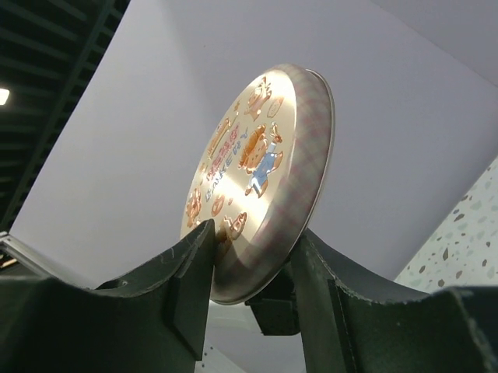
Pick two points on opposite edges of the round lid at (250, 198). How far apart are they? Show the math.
Actual size ~ 11.7 cm
Opposite edges: (211, 299), (302, 68)
Size in pixels = sqrt((302 - 211)**2 + (299 - 68)**2) = 248 px
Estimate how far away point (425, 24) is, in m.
0.631
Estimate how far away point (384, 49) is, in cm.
69.2
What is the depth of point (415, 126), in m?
0.711
